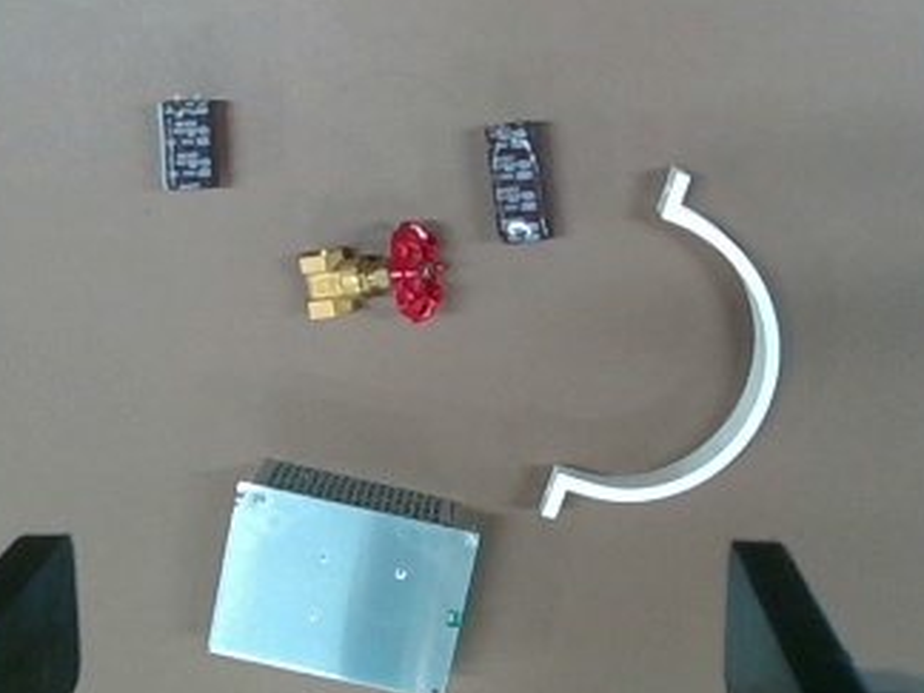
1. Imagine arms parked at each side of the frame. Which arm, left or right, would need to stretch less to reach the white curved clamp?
Right.
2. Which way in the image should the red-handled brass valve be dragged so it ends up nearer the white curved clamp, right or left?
Right.
